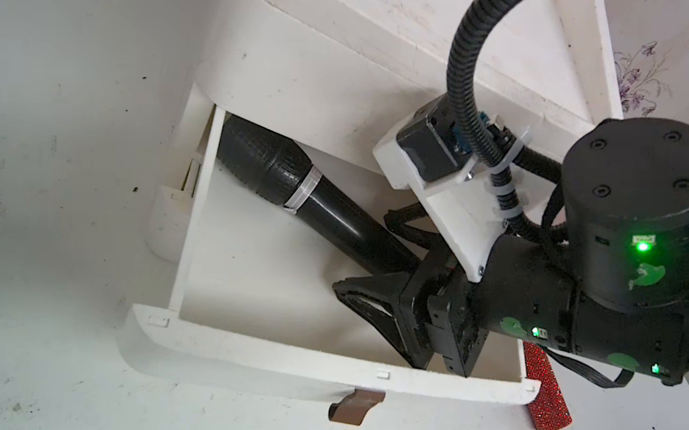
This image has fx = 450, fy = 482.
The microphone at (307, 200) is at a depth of 12.0 in.
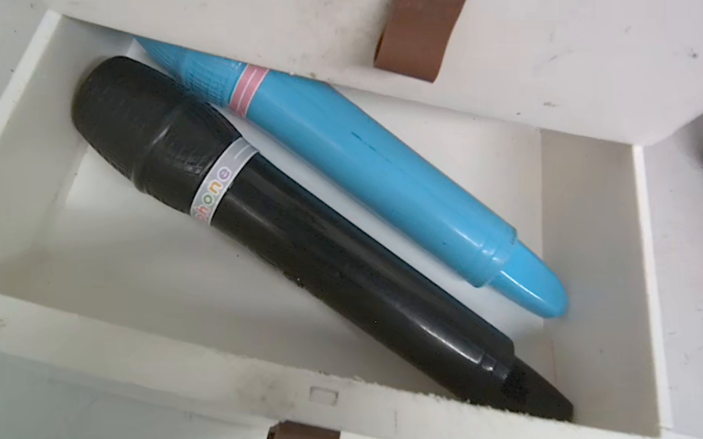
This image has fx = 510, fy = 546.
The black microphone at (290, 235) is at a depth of 8.1 in.
